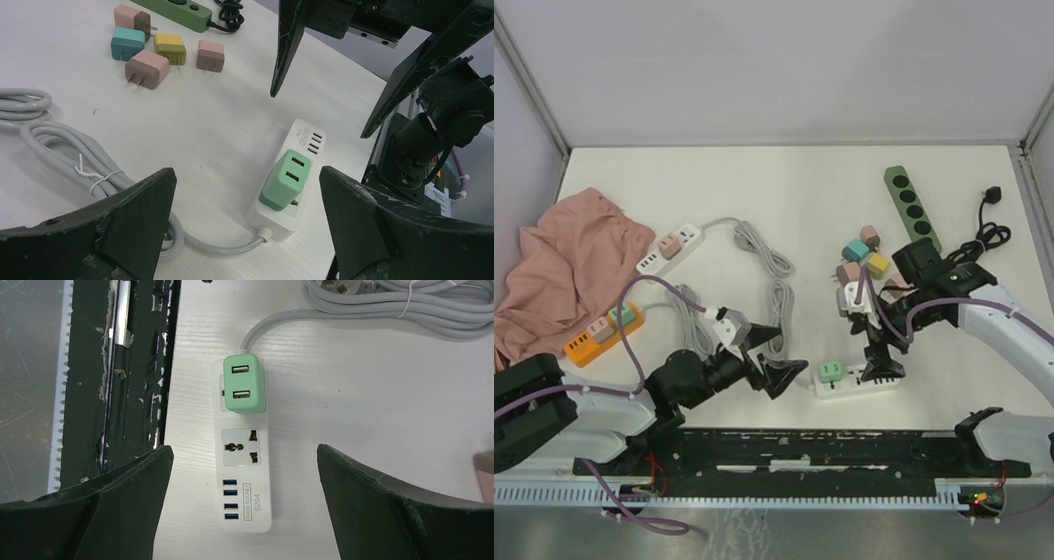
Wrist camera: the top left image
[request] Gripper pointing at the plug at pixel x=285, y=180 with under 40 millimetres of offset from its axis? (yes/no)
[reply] No.
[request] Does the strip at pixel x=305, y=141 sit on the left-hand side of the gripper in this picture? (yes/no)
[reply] No.
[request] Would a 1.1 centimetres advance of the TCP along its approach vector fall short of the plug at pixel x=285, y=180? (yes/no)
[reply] Yes.
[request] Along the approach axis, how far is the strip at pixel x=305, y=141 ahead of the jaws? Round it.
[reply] Approximately 5 inches.
